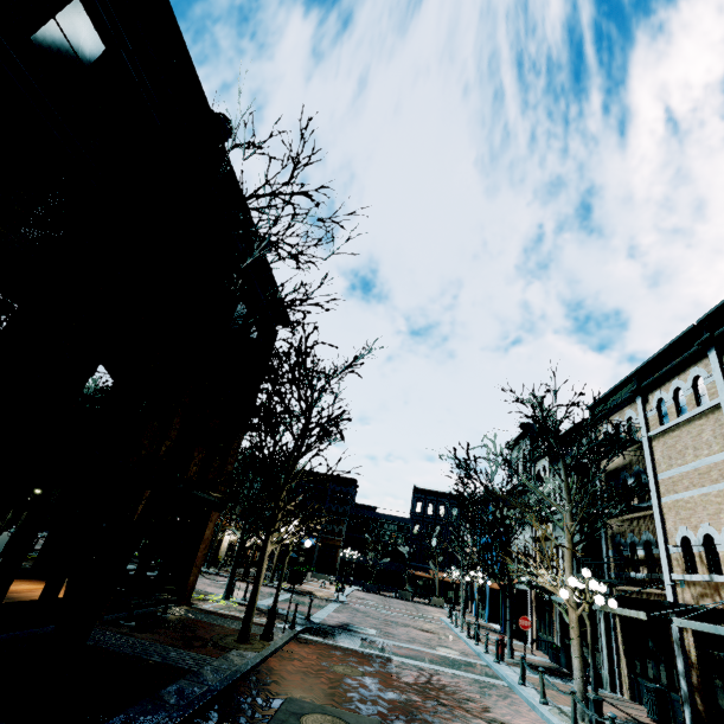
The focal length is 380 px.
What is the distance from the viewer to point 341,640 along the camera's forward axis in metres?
14.8

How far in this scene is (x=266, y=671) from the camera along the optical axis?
9551mm

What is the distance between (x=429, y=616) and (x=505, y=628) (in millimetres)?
5597

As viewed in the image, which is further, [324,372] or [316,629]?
[316,629]

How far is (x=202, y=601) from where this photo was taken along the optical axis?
53.8 ft

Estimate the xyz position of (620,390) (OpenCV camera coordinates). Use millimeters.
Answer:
(11948, 1328, 17451)

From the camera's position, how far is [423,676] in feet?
39.6

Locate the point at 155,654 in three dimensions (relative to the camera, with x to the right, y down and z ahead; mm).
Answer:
(-4789, 6808, 8715)

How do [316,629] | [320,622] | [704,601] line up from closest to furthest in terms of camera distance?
[704,601] → [316,629] → [320,622]

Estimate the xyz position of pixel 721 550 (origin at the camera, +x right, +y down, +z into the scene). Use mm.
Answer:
(10530, 5532, 10967)

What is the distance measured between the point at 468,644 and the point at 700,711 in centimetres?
1051

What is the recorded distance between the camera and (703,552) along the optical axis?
11.6 metres

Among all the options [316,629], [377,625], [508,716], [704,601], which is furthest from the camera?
[377,625]

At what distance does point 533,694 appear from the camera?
38.8ft

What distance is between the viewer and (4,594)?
7780 mm

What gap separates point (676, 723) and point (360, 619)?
46.4ft

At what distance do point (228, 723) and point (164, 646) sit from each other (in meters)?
3.97

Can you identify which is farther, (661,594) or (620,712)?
(661,594)

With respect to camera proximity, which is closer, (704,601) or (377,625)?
(704,601)

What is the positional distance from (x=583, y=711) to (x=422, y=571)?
136 feet

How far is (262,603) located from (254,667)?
11737 millimetres

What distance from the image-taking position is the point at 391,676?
1134 centimetres

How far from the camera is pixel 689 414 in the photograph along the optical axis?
12.9 metres
